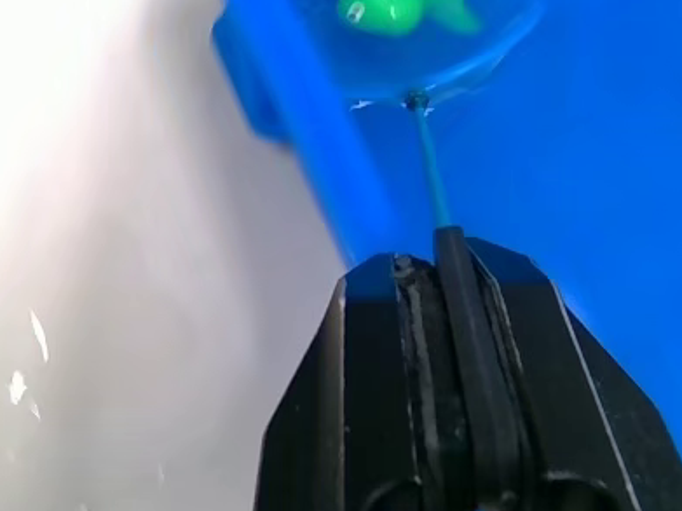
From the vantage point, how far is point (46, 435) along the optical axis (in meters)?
0.17

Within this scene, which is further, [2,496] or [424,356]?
[2,496]

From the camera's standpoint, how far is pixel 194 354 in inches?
7.02

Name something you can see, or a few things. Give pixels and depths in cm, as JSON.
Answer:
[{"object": "green toy fish", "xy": [407, 2], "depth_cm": 18.3}]

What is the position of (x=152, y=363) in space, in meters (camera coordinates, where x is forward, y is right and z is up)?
(0.178, -0.048, -0.028)

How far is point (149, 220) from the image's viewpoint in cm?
19.2

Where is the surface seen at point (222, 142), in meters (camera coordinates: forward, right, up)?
(0.198, -0.034, 0.033)

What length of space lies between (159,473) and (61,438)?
0.03m

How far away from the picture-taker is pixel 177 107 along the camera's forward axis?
20.3cm

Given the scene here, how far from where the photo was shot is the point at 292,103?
0.11 m

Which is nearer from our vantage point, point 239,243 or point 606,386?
point 606,386

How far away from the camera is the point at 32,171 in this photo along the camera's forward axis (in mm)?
198

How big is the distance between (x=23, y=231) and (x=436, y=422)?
16.2cm

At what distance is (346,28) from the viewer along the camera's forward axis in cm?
19.1

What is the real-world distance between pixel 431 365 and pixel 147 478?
0.12 meters

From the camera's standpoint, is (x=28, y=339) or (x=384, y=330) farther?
(x=28, y=339)

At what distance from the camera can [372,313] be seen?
7.1 centimetres

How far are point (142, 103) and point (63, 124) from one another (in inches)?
0.92
